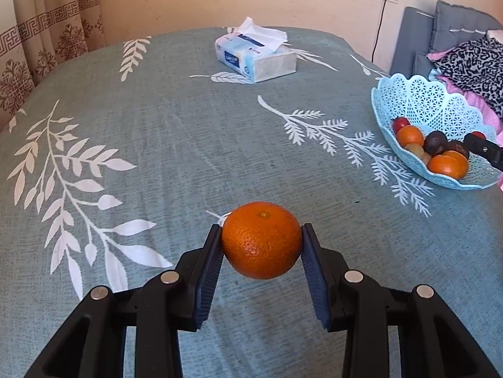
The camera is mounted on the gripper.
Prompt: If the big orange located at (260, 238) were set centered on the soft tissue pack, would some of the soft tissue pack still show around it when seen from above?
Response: yes

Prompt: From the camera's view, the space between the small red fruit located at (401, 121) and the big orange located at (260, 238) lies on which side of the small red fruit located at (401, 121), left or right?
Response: left

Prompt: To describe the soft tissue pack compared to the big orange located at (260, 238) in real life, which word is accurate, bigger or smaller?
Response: bigger

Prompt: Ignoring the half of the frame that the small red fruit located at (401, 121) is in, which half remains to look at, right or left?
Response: left

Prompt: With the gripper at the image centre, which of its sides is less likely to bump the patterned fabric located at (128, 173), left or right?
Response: right

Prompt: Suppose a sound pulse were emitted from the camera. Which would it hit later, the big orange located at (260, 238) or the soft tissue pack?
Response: the soft tissue pack

